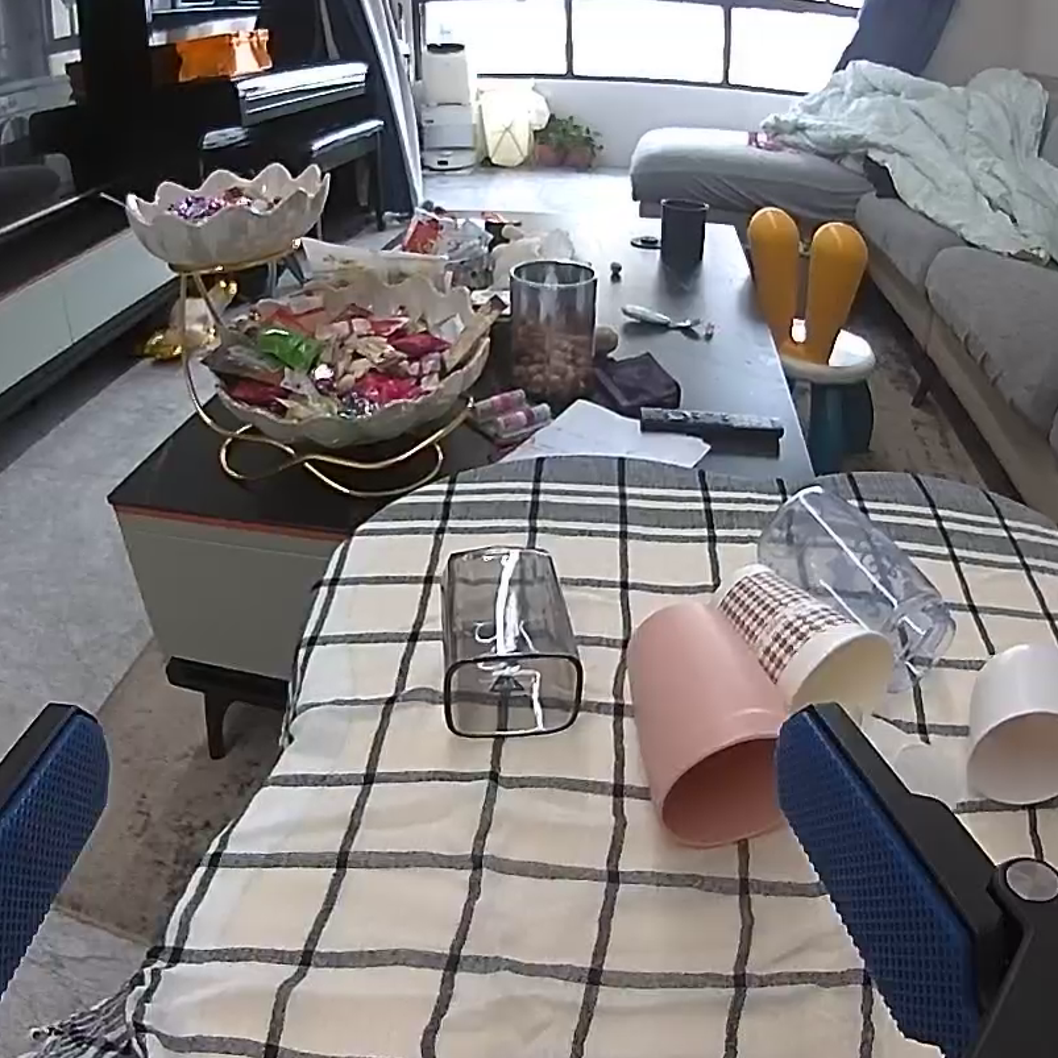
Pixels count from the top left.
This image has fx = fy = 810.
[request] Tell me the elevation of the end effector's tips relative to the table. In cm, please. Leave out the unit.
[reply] 22.2
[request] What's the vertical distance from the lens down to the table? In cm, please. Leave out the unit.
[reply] 32.2
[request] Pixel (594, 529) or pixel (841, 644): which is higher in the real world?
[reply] pixel (841, 644)
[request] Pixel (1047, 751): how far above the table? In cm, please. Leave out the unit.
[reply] 4.1
